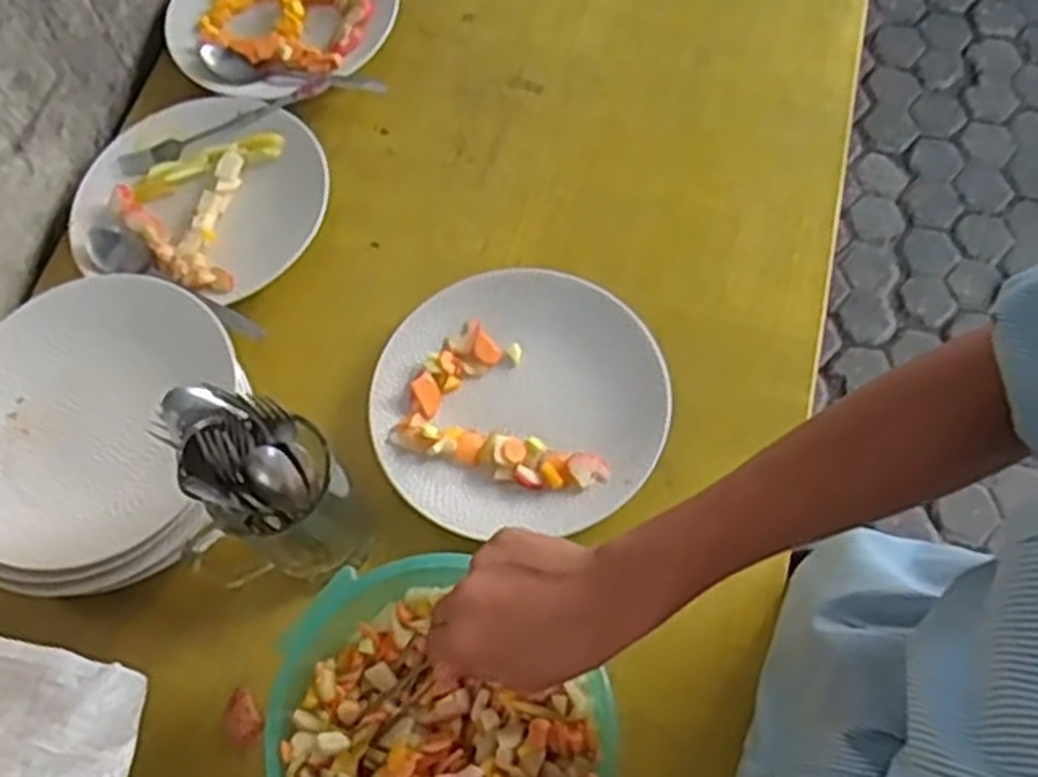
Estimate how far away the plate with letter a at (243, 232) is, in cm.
73.7
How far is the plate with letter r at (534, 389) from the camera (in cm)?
64.8
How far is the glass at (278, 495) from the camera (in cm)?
54.5
